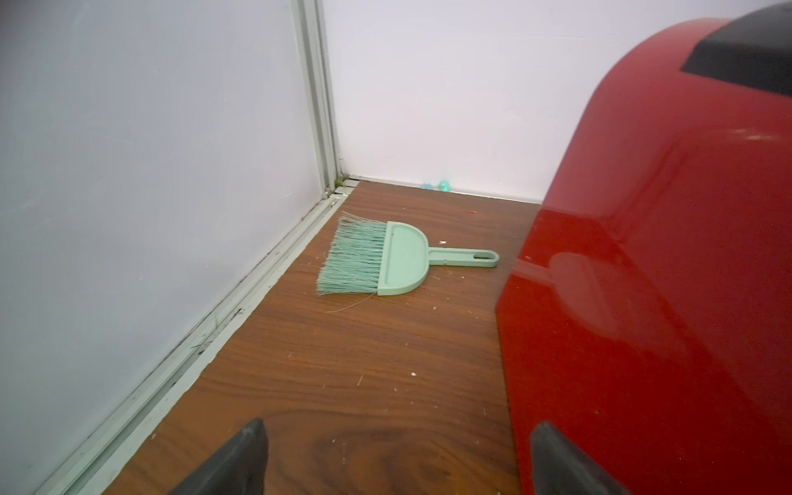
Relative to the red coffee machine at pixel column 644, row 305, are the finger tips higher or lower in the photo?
lower
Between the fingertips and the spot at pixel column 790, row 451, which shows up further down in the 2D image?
the spot at pixel column 790, row 451
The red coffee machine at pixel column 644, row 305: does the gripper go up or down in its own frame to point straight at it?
up
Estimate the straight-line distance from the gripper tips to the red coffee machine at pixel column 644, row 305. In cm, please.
10.1 cm
